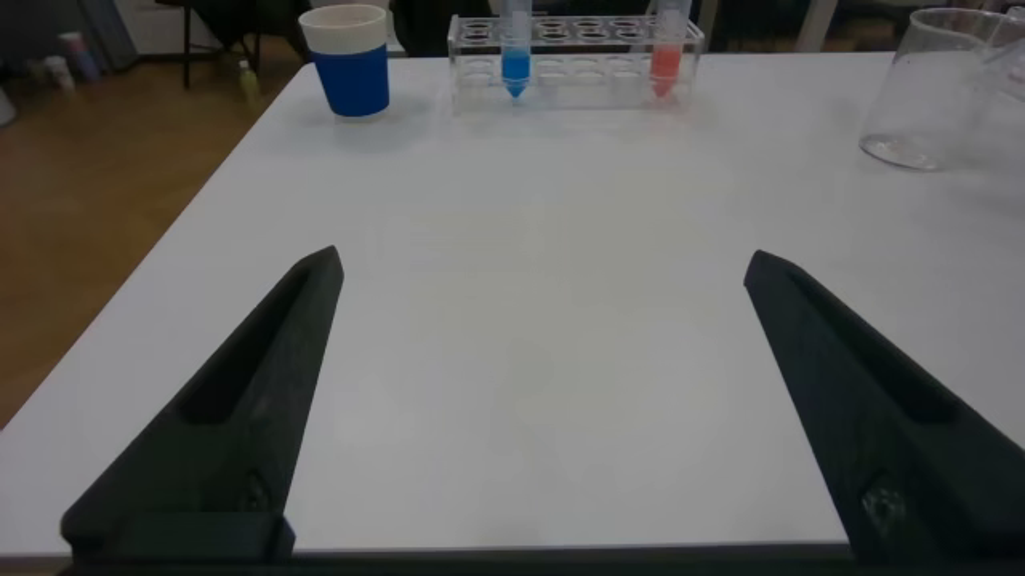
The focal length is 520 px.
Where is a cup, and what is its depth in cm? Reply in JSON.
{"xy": [343, 29], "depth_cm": 43.6}
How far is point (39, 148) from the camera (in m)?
2.020
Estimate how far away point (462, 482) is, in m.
0.233
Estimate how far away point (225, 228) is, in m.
0.377
